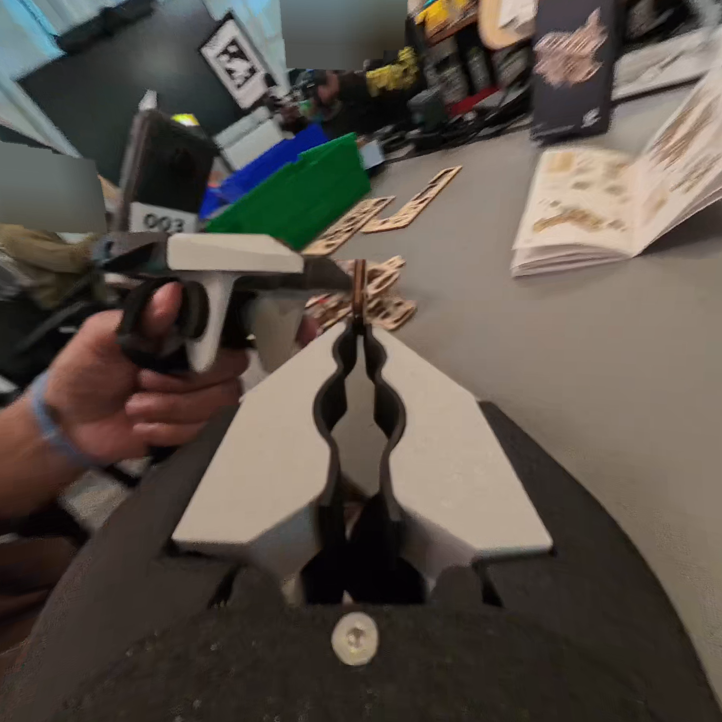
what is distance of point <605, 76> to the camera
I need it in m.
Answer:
0.441
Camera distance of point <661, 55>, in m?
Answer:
0.536
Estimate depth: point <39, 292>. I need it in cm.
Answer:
182.9
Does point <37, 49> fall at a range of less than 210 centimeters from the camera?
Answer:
no
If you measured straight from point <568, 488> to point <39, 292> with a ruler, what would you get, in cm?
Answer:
234.7
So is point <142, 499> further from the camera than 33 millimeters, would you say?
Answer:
yes
